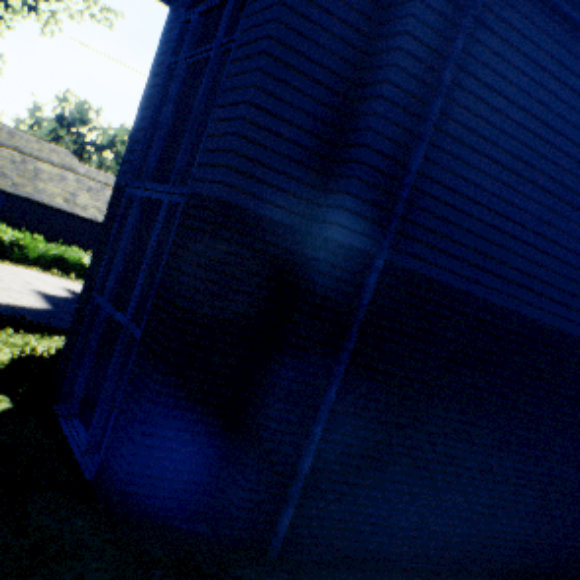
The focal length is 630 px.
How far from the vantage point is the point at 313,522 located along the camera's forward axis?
718cm

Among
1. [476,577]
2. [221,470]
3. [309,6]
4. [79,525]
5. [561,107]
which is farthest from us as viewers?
[476,577]

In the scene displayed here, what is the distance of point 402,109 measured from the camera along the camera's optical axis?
6.70m

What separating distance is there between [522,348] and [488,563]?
3.20 meters

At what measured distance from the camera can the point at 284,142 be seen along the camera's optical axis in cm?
671

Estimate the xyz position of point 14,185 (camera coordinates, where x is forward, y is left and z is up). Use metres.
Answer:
(34.30, 15.16, 5.69)

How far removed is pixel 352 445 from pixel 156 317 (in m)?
2.70

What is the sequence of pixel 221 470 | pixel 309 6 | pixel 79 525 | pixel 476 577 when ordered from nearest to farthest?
pixel 79 525 → pixel 309 6 → pixel 221 470 → pixel 476 577

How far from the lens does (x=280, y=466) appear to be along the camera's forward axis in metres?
6.80

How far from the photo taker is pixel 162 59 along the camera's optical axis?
374 inches

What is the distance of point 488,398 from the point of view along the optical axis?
27.0ft

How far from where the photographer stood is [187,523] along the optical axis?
280 inches

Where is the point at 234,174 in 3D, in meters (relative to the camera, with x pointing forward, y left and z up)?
(6.50, 0.57, 1.17)

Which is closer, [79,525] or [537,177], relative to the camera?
[79,525]

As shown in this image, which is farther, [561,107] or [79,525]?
[561,107]

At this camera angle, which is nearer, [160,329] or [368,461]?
[160,329]

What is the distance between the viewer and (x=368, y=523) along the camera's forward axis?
762 cm

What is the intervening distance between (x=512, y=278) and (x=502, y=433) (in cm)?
213

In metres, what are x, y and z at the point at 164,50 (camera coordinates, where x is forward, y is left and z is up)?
(9.54, 1.89, 3.55)

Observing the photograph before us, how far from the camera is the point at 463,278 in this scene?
298 inches

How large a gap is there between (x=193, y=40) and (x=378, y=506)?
6576mm

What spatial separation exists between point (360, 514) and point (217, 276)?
342 centimetres

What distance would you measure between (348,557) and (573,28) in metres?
6.74
